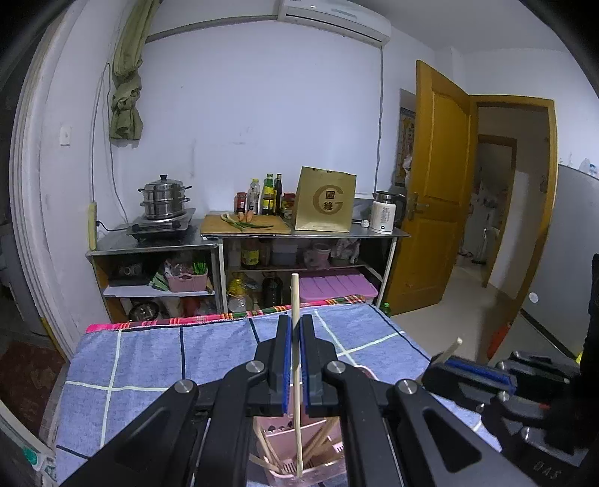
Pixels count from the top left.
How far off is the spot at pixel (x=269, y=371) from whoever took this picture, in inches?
3.1 inches
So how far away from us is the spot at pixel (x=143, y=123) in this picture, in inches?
40.2 inches
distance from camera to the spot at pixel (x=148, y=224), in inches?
37.1 inches
